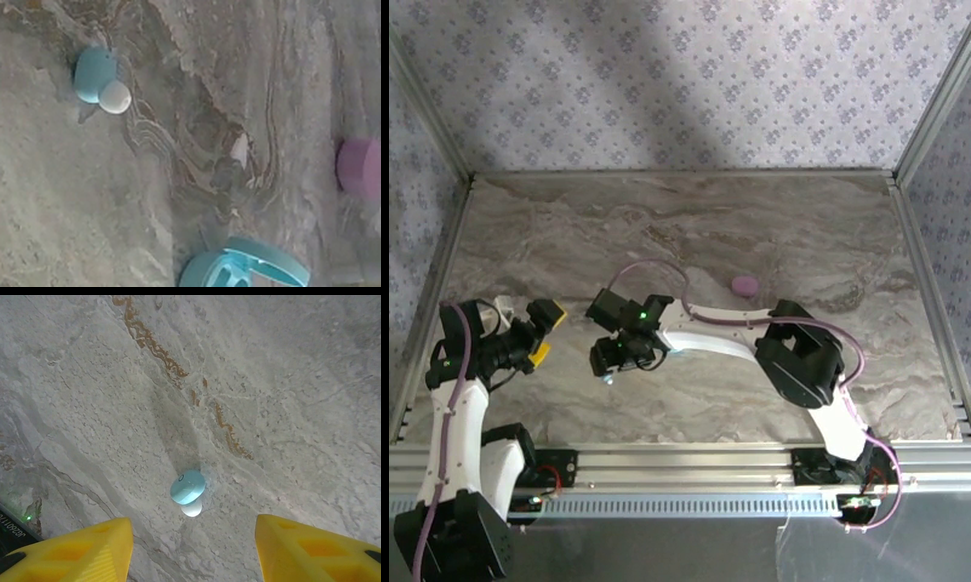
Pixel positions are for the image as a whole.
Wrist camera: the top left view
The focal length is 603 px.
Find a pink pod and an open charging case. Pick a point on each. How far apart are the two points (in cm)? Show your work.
Pink pod: pixel (360, 163), depth ≈ 46.4 cm
Open charging case: pixel (230, 286), depth ≈ 32.9 cm
Difference in the image plane ≈ 13.0 cm
Depth difference = 46.4 - 32.9 = 13.5 cm
Distance = √(difference in the image plane² + depth difference²) = √(13.0² + 13.5²) = 18.7 cm
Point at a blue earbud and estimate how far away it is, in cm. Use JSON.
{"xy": [100, 77], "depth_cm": 22.9}
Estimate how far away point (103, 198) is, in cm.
25.9
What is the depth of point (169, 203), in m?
0.300
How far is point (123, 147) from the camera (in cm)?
26.6
